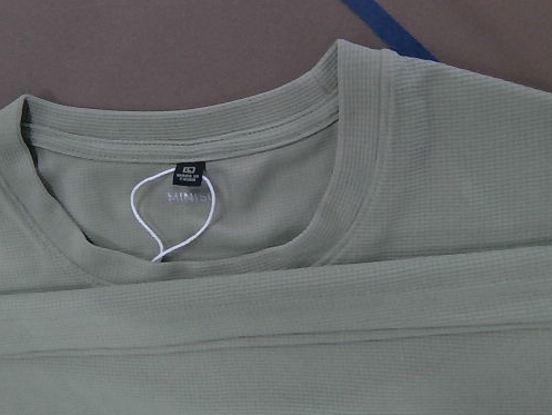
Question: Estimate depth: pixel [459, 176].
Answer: About 0.239 metres.

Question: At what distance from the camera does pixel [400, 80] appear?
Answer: It's about 0.234 metres away.

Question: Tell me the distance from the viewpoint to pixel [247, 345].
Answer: It's roughly 0.272 metres from the lens.

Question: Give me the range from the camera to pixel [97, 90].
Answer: 0.256 metres or so.

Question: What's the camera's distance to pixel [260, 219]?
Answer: 0.257 metres or so.

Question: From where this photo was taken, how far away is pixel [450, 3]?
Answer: Approximately 0.225 metres.

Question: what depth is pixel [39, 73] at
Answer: The camera is 0.258 metres from pixel [39, 73].

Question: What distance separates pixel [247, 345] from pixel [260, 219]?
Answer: Looks like 0.068 metres.

